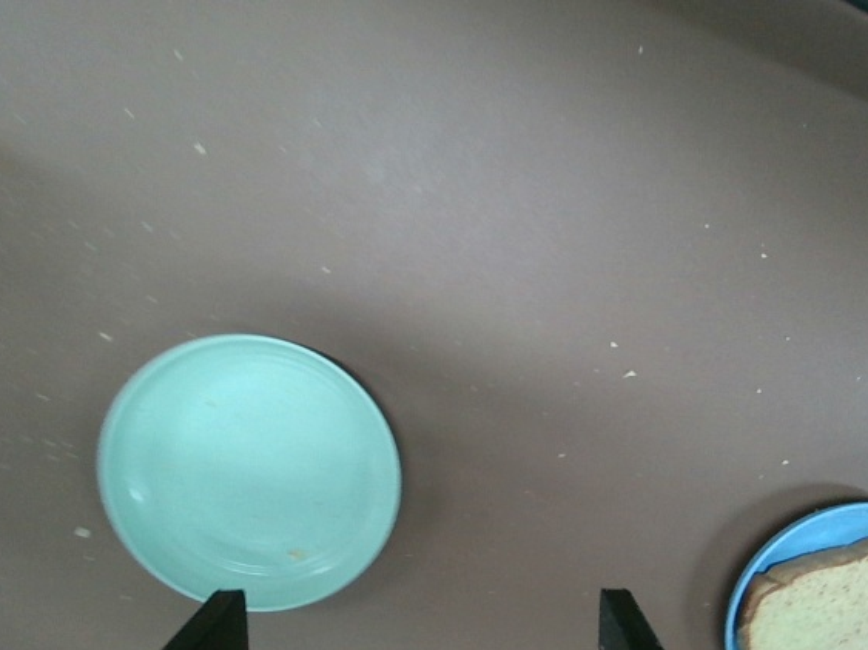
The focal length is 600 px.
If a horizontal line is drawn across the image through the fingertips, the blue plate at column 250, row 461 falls above it.
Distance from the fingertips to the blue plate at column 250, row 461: 0.291 m.
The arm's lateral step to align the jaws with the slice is 0.287 m right.
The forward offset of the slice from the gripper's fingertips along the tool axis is 0.271 m.
